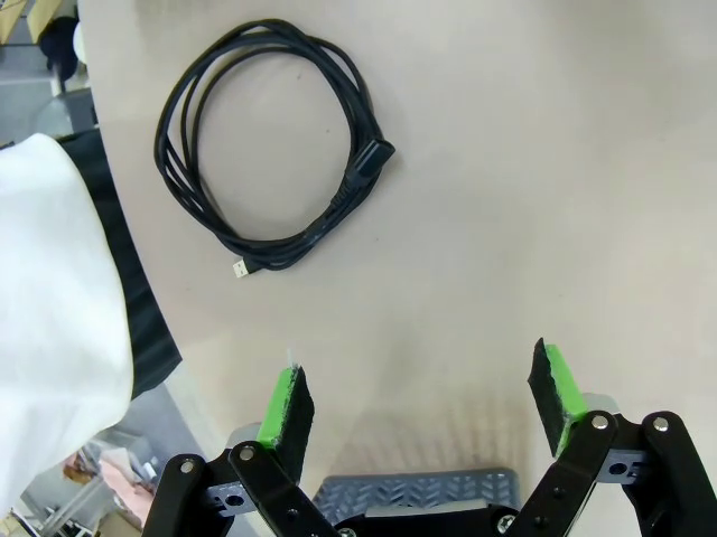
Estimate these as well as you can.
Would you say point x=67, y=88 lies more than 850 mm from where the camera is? yep
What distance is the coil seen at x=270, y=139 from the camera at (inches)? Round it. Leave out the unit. 11
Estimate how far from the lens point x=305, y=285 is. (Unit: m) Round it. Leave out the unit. 0.31
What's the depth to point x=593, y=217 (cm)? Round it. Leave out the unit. 24
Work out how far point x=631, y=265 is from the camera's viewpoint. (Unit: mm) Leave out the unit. 244
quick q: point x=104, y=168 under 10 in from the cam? nope
